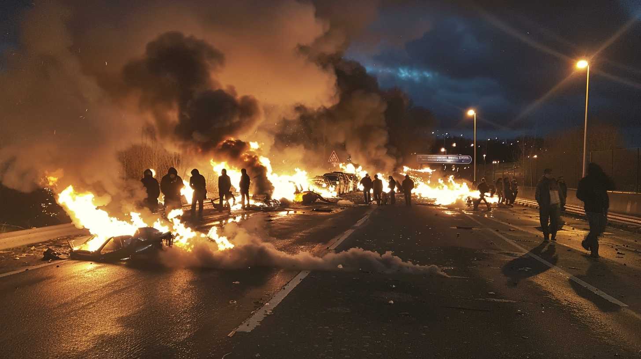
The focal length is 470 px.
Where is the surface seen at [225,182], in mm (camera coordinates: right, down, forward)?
(-3455, 120, 17062)

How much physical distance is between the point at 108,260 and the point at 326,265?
12.0ft

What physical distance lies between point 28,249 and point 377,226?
8342mm

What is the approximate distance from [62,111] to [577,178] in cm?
2677

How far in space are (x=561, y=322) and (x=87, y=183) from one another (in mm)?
8462

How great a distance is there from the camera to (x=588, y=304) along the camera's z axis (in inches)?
216

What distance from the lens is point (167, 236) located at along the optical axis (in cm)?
859

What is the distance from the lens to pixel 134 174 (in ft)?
51.9

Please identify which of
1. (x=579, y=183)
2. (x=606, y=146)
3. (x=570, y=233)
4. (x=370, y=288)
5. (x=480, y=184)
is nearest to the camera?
(x=370, y=288)

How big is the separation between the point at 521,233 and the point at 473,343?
919cm

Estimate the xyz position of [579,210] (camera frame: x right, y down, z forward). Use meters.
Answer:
(10.91, 1.33, 19.73)

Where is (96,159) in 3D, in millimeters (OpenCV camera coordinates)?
(-4740, -433, 9922)

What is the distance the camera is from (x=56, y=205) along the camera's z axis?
12938 mm

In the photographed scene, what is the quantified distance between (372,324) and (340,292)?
123 cm

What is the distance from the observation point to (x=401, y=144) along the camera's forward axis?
149ft

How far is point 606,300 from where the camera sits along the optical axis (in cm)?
569

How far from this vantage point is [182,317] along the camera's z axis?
4.72 metres

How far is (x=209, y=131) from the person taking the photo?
1852cm

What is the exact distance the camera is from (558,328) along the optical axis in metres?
4.55

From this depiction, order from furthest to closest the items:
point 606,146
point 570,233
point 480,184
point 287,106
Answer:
point 606,146 > point 287,106 > point 480,184 > point 570,233

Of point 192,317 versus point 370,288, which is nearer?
point 192,317

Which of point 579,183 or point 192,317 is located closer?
point 192,317

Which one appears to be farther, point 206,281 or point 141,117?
point 141,117
